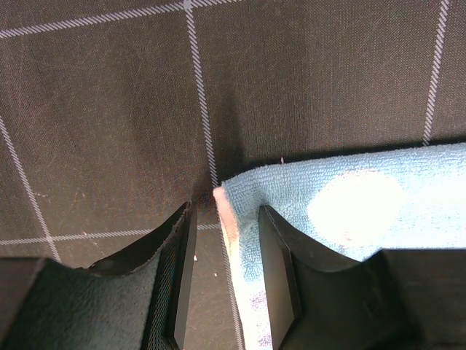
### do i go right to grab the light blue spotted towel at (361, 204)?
Yes

